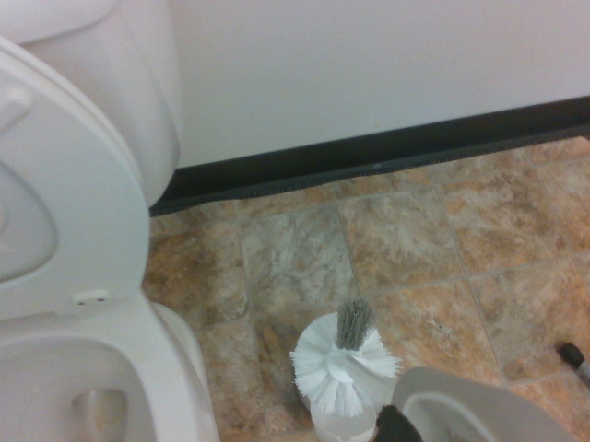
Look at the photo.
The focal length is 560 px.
Tell me the distance from the camera to the surface at (465, 146).
[1] 0.60 m
[2] 1.18 m
[3] 2.30 m
[2]
Tell me the distance from the camera to the surface at (233, 252).
[1] 2.25 m
[2] 1.04 m
[2]
Tell me the distance from the camera to the surface at (476, 53).
[1] 1.36 m
[2] 0.92 m
[2]
Tell me the distance from the camera to the surface at (261, 281).
[1] 0.52 m
[2] 1.01 m
[2]
Tell me the distance from the camera to the surface at (330, 108).
[1] 0.26 m
[2] 1.89 m
[3] 0.50 m
[4] 0.97 m
[4]
Tell me the distance from the camera to the surface at (542, 334).
[1] 0.97 m
[2] 1.62 m
[1]
how far between the surface at (233, 252) and the surface at (542, 334)
[1] 0.22 m
[2] 0.56 m
[3] 0.35 m
[2]
Estimate how far from the lens the surface at (254, 159) is.
[1] 1.07 m
[2] 1.80 m
[1]
